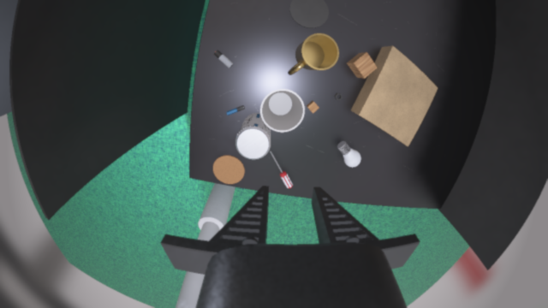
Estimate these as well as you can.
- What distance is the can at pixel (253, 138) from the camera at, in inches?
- 13.9 in.
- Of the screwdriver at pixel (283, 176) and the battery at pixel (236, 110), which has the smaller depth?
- The battery.
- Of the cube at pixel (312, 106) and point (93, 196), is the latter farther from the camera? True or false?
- True.
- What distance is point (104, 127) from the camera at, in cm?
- 43.1 cm.
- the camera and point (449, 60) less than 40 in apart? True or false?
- True.
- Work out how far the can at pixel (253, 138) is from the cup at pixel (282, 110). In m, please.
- 0.134 m.
